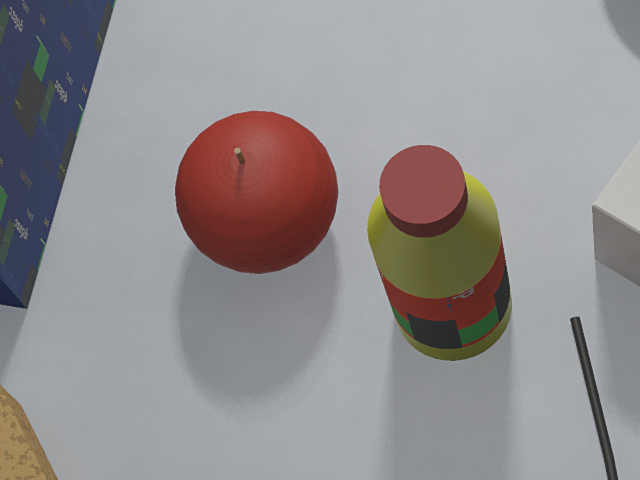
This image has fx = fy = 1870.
In this image, pixel (x=338, y=263) is behind pixel (x=416, y=148) by roughly 122 millimeters.
The camera depth at the bottle at (x=440, y=254) is 665 millimeters.
In camera coordinates, pixel (x=279, y=169) has a depth of 733 millimeters.
